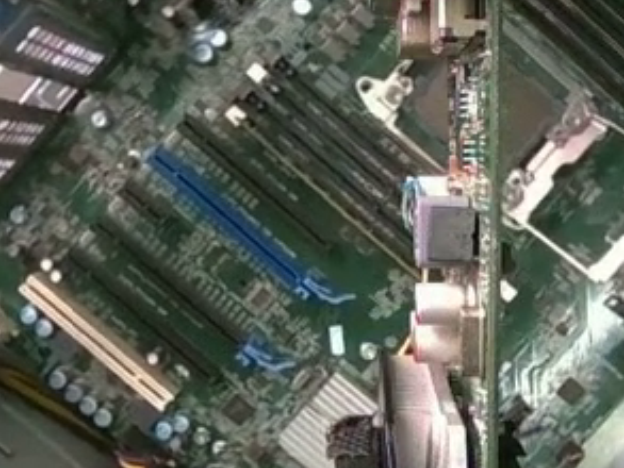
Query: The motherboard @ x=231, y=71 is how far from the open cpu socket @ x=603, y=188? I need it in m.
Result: Around 0.182 meters
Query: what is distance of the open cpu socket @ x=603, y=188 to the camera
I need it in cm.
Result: Around 38.3 centimeters
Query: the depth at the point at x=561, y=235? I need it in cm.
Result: Around 38.6 centimeters
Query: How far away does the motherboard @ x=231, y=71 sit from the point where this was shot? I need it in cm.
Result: Around 38.9 centimeters
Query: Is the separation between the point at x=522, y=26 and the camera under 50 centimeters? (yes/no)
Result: Yes
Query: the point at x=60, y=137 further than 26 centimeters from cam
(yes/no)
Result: Yes
